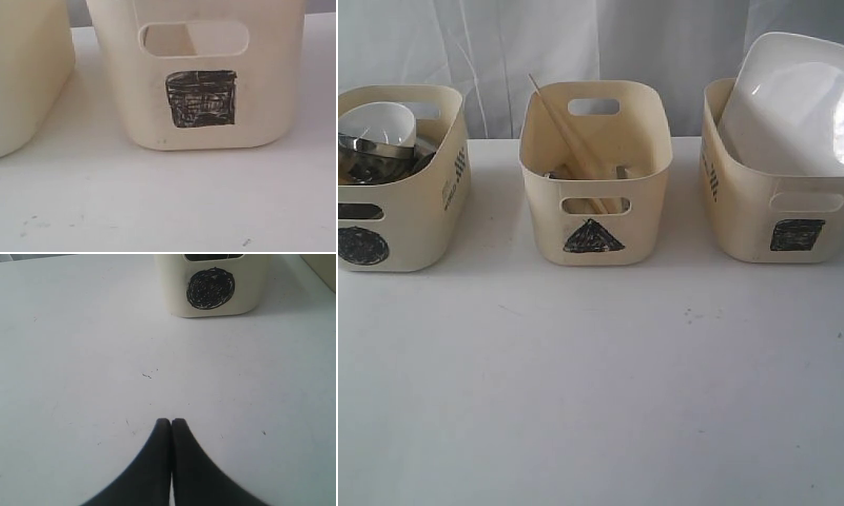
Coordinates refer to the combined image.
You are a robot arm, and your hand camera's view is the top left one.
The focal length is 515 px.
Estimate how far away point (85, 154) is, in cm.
46.7
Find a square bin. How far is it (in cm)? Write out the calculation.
Pixel: (263, 84)
Edge pixels: (97, 38), (302, 38)
Span in the image = 302 − 97 = 205 px
Physical span ≈ 15.4 cm
Distance from the camera = focal length × physical span / span in the image = 515 × 15.4 / 205 = 38.7 cm
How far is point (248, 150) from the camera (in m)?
0.450
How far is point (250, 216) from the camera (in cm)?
37.9
